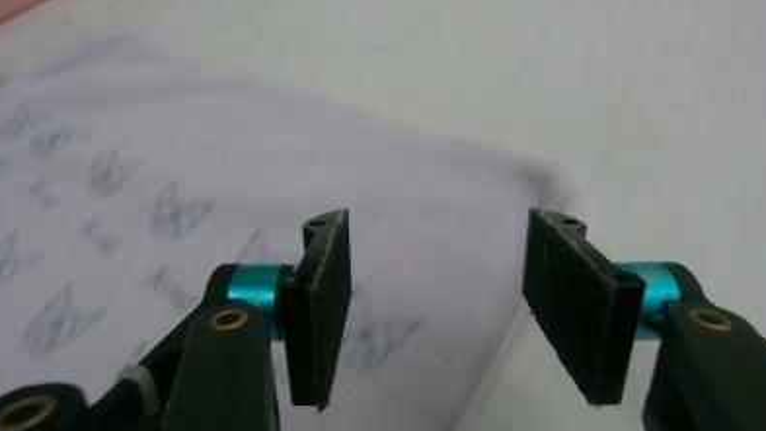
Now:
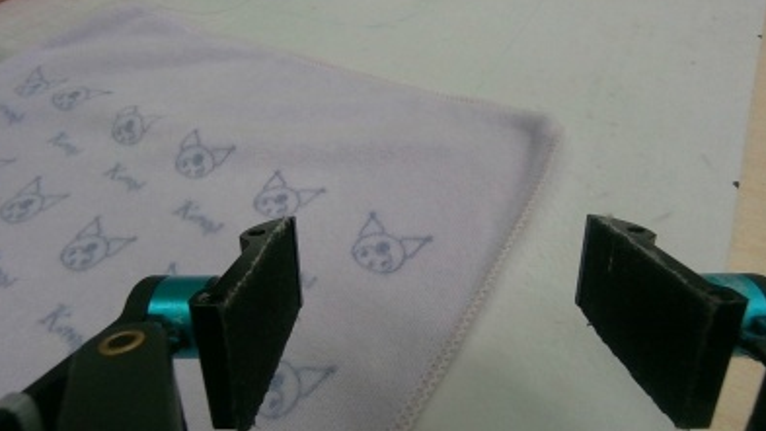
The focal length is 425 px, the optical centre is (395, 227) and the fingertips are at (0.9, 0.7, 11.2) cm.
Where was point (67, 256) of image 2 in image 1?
[36, 331]
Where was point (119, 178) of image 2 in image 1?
[94, 237]
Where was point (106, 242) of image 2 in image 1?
[75, 315]
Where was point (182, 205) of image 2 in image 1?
[155, 272]
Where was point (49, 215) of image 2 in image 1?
[21, 280]
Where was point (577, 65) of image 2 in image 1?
[596, 96]
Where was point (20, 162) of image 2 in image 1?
out of view
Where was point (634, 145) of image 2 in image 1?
[659, 201]
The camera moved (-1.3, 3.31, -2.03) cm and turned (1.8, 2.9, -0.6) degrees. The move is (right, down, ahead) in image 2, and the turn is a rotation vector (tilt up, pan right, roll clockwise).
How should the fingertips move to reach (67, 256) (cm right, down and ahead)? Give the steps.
In image 1: (36, 331)
Lens distortion: small
Without the rotation = (36, 331) rotated by (-1.8, -2.9, 0.6) degrees = (-7, 346)
Parallax in y = 346 - 256 = 90 px
Pixels from centre = 346 - 227 = 119 px
Depth = (focal length · move down - pixels from centre · move ahead) / parallax = (425 · 3.31 - 119 · (-2.03)) / 90 = (1406.75 - (-241.57)) / 90 = 1648.32 / 90 = 18.3 cm
Right of the camera ≈ -14.3 cm
Down from the camera ≈ 1.3 cm
Offset = (right, down, depth) - fingertips = (-14.3, 1.3, 18.3) - (0.9, 0.7, 11.2) = (-15.2, 0.6, 7.1) cm
Would closing now pinch that exact spot? no
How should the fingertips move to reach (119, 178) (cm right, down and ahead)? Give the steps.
In image 1: (94, 237)
Lens distortion: small
Without the rotation = (94, 237) rotated by (-1.8, -2.9, 0.6) degrees = (60, 248)
Parallax in y = 248 - 178 = 70 px
Pixels from centre = 248 - 227 = 21 px
Depth = (focal length · move down - pixels from centre · move ahead) / parallax = (425 · 3.31 - 21 · (-2.03)) / 70 = (1406.75 - (-42.63)) / 70 = 1449.38 / 70 = 20.7 cm
Right of the camera = (x - centre x) · depth / focal length = (119 - 395) · 20.7 / 425 = -13.4 cm
Down from the camera = (y - centre y) · depth / focal length = (178 - 227) · 20.7 / 425 = -2.4 cm
Offset = (right, down, depth) - fingertips = (-13.4, -2.4, 20.7) - (0.9, 0.7, 11.2) = (-14.3, -3.1, 9.5) cm
Would closing now pinch that exact spot? no
